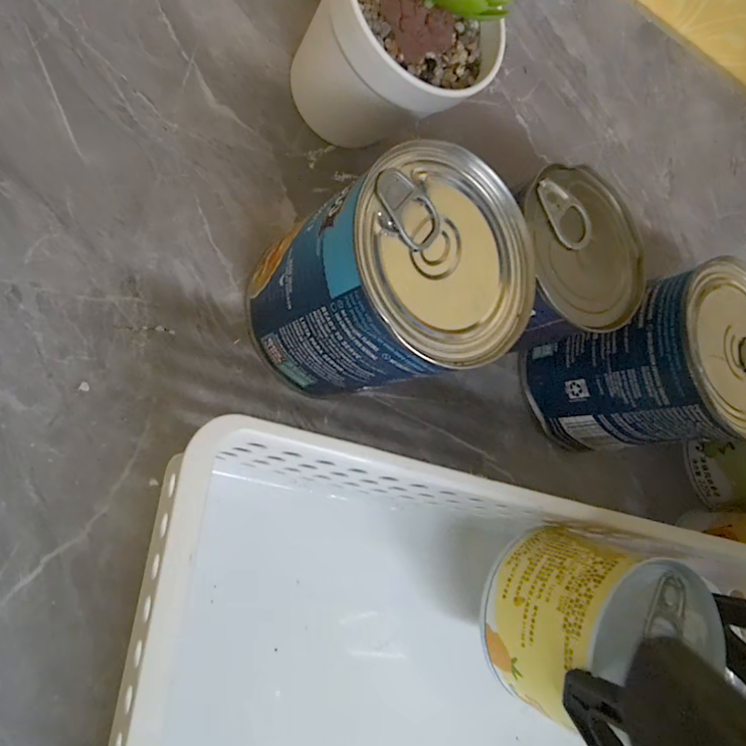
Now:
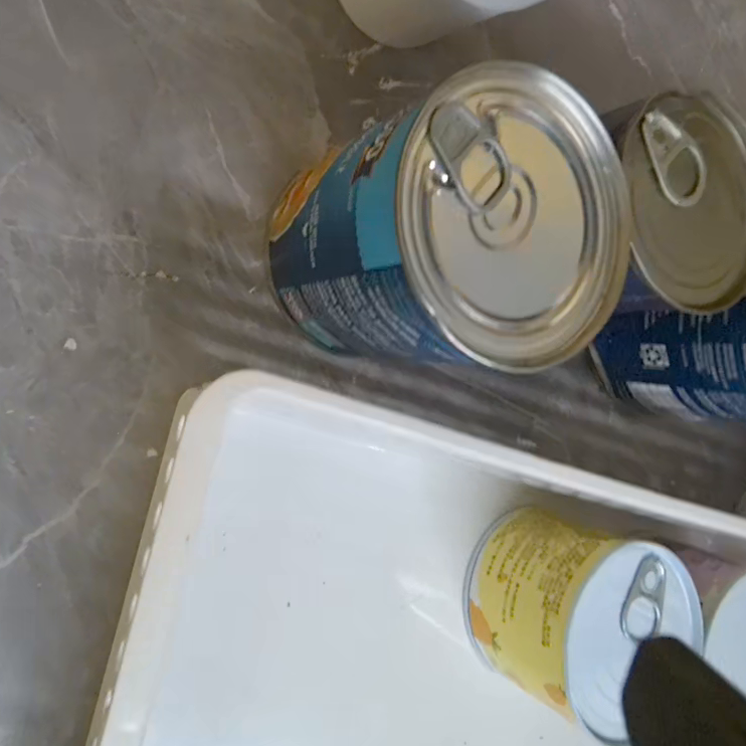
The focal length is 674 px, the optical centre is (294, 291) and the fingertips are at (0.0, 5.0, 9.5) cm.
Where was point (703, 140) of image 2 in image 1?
[585, 201]
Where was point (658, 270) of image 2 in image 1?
[561, 298]
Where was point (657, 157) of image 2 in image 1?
[551, 212]
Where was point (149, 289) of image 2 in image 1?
[150, 341]
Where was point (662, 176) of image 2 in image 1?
[556, 226]
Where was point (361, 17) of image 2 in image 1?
[317, 123]
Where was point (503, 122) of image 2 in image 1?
[430, 183]
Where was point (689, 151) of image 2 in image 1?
[575, 208]
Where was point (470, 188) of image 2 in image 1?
[410, 231]
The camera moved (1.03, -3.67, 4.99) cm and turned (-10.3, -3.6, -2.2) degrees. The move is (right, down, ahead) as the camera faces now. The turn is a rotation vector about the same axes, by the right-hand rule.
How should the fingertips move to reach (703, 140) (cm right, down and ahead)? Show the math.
Match in image 1: (585, 201)
Lens distortion: small
Corrected for the turn = (585, 201) rotated by (10.3, 3.6, 2.2) degrees = (656, 82)
Shift in y = 82 - 140 = -58 px
Pixels from centre = 82 - 291 = -209 px
Depth = (focal length * move down - pixels from centre * move ahead) / shift = (674 * (-3.67) - (-209) * 4.99) / (-58) = (-2473.58 - (-1042.91)) / (-58) = -1430.67 / (-58) = 24.7 cm
Right of the camera: about 15.0 cm
Down from the camera: about -5.2 cm
Offset = (right, down, depth) - fingertips = (15.0, -5.2, 24.7) - (0.0, 5.0, 9.5) = (15.0, -10.2, 15.2) cm
Would closing now pinch that exact spot? no
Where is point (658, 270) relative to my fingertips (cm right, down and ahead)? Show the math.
Match in image 1: (561, 298)
Lens distortion: small
Corrected for the turn = (561, 298) rotated by (10.3, 3.6, 2.2) degrees = (617, 186)
Shift in y = 186 - 270 = -84 px
Pixels from centre = 186 - 291 = -105 px
Depth = (focal length * move down - pixels from centre * move ahead) / shift = (674 * (-3.67) - (-105) * 4.99) / (-84) = (-2473.58 - (-523.95)) / (-84) = -1949.63 / (-84) = 23.2 cm
Right of the camera = (x - centre x) * depth / focal length = (658 - 294) * 23.2 / 674 = 12.5 cm
Down from the camera = (y - centre y) * depth / focal length = (270 - 291) * 23.2 / 674 = -0.7 cm
Offset = (right, down, depth) - fingertips = (12.5, -0.7, 23.2) - (0.0, 5.0, 9.5) = (12.5, -5.7, 13.7) cm
Would closing now pinch that exact spot? no
